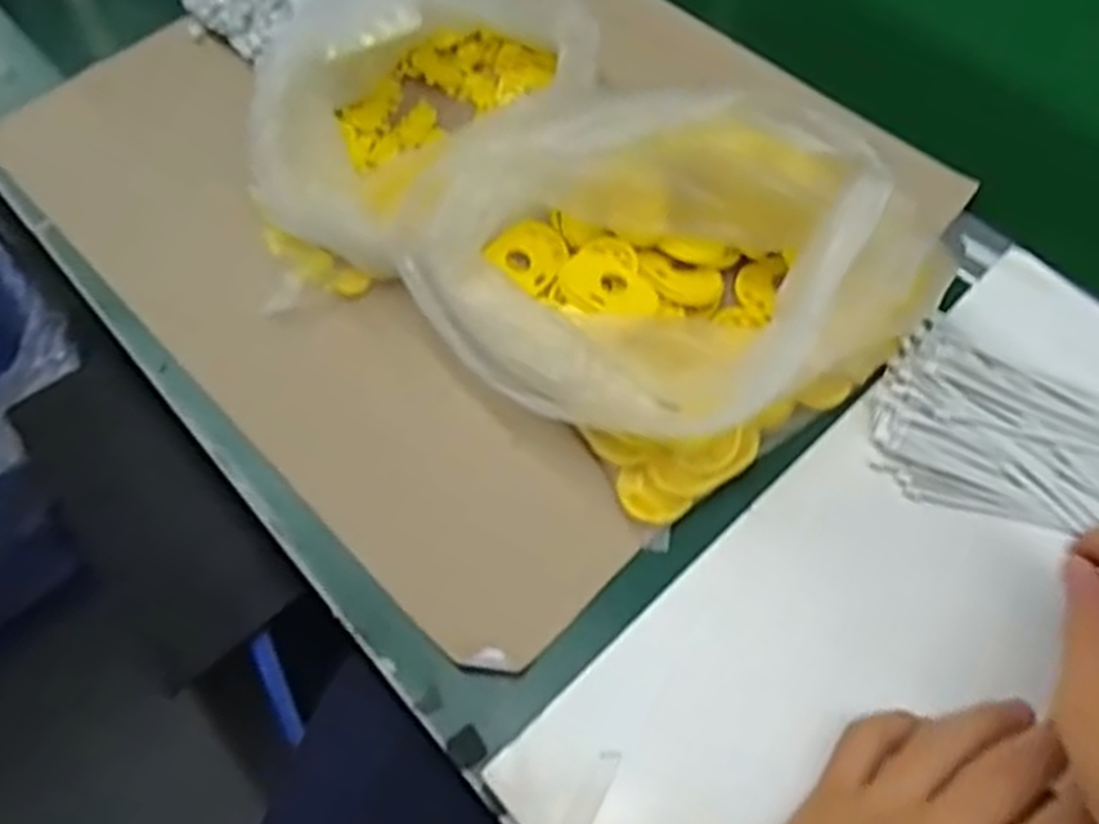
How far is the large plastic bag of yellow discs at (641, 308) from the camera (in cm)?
45.4
